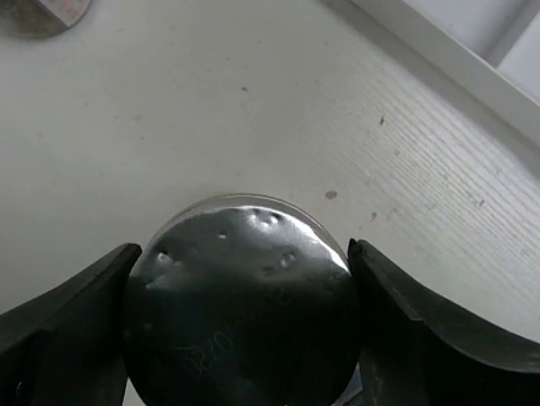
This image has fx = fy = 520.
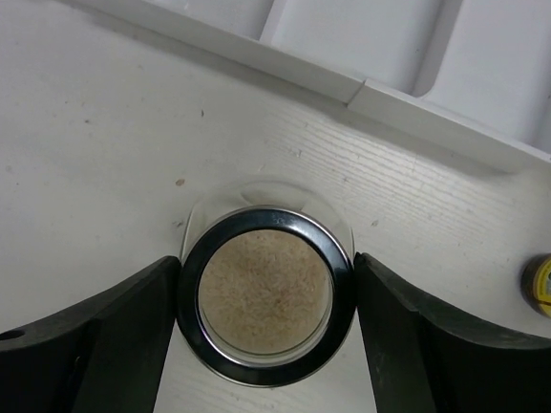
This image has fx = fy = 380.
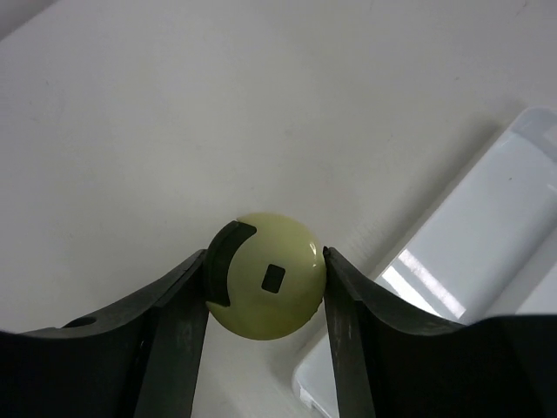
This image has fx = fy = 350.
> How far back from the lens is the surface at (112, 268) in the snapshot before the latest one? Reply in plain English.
Seen from the camera, the surface at (112, 268) in the snapshot before the latest one lies at a depth of 237 mm.
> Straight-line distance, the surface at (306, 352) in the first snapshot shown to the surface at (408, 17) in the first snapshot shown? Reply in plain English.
In the real scene, the surface at (306, 352) in the first snapshot shown and the surface at (408, 17) in the first snapshot shown are separated by 183 mm, point to point.
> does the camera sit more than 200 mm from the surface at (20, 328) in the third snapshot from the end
no
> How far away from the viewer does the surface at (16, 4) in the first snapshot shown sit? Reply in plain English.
The camera depth at the surface at (16, 4) in the first snapshot shown is 215 mm.
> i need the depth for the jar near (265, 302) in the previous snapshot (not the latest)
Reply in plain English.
Judging by eye, the jar near (265, 302) in the previous snapshot (not the latest) is 132 mm from the camera.
